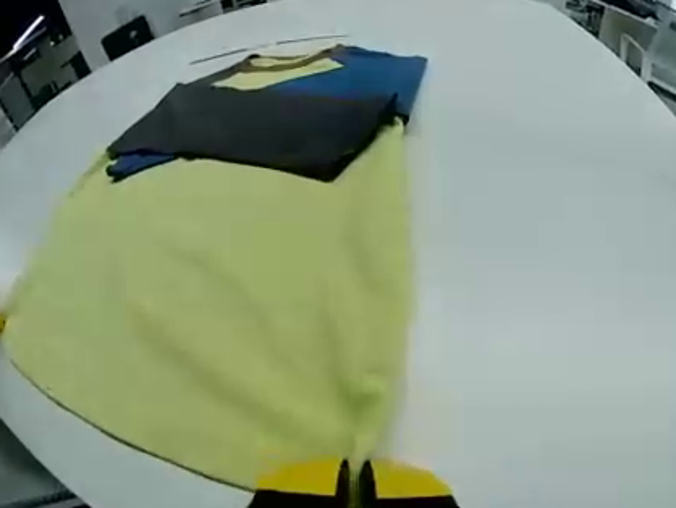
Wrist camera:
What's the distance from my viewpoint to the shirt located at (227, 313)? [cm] 15.9 cm.
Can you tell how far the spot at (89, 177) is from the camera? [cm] 30.6 cm.
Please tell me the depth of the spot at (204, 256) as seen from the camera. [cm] 18.6 cm.
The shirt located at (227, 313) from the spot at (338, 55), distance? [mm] 328 mm.
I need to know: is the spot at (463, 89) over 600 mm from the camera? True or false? False.
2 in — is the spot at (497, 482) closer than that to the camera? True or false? False.
